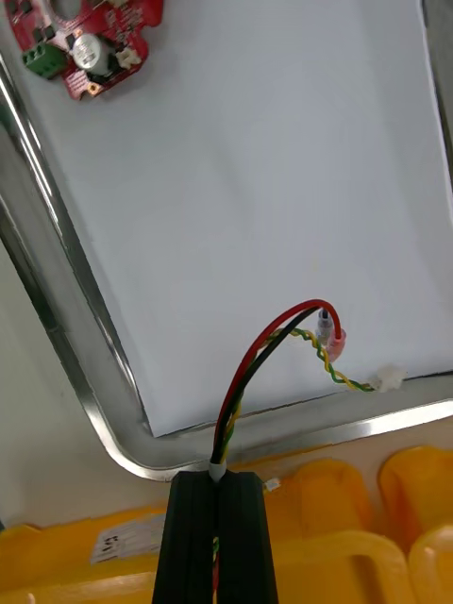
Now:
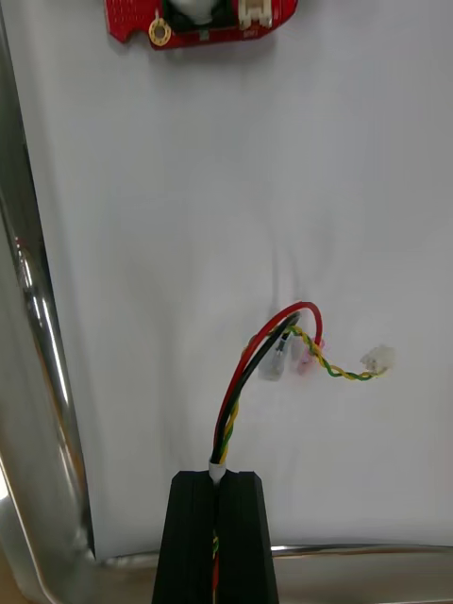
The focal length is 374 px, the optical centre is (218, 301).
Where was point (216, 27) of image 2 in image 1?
[116, 74]
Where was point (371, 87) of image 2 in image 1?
[212, 69]
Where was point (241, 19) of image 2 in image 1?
[123, 66]
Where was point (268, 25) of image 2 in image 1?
[137, 62]
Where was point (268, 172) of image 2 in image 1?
[175, 137]
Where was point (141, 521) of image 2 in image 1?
[180, 401]
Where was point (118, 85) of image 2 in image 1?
[84, 121]
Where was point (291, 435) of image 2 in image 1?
[257, 307]
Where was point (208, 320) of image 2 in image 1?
[173, 238]
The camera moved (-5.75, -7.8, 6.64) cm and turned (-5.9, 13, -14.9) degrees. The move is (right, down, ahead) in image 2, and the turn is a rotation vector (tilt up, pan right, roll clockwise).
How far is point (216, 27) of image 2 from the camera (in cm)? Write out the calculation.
In image 1: (116, 74)
Lens distortion: small
Corrected for the turn = (116, 74) rotated by (5.9, -13, 14.9) degrees = (86, -37)
Disparity in x = 86 - 216 = -130 px
Pixels from centre = 86 - 218 = -132 px
Depth = (focal length * move right - pixels from centre * move ahead) / disparity = (374 * (-5.75) - (-132) * 6.64) / (-130) = (-2150.5 - (-876.48)) / (-130) = -1274.02 / (-130) = 9.8 cm
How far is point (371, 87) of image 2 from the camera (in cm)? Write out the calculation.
In image 1: (212, 69)
Lens distortion: small
Corrected for the turn = (212, 69) rotated by (5.9, -13, 14.9) degrees = (194, 5)
Disparity in x = 194 - 371 = -177 px
Pixels from centre = 194 - 218 = -24 px
Depth = (focal length * move right - pixels from centre * move ahead) / disparity = (374 * (-5.75) - (-24) * 6.64) / (-177) = (-2150.5 - (-159.36)) / (-177) = -1991.14 / (-177) = 11.2 cm
